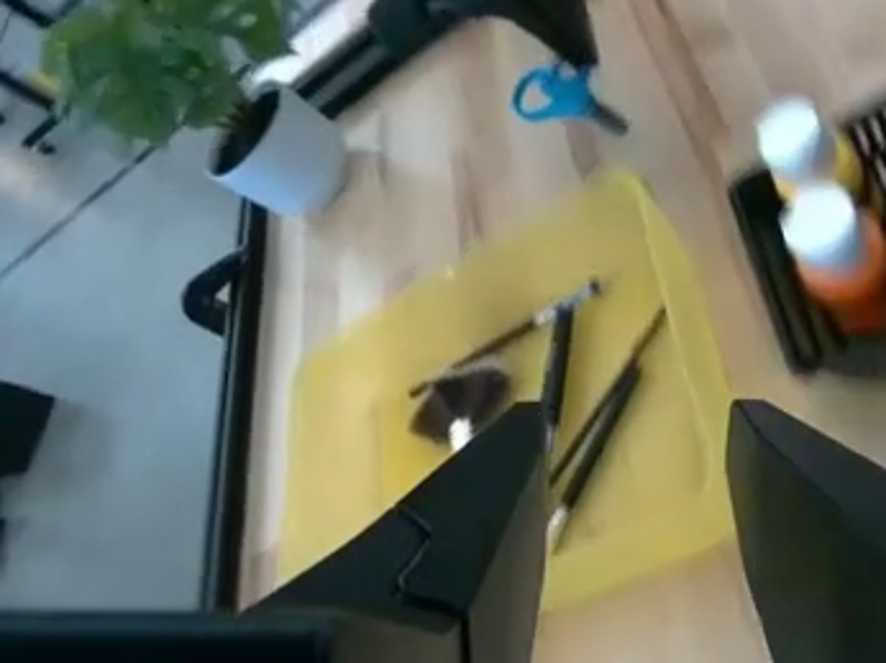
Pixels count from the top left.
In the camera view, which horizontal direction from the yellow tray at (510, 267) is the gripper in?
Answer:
Right.
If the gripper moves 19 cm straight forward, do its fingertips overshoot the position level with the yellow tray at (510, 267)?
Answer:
No.
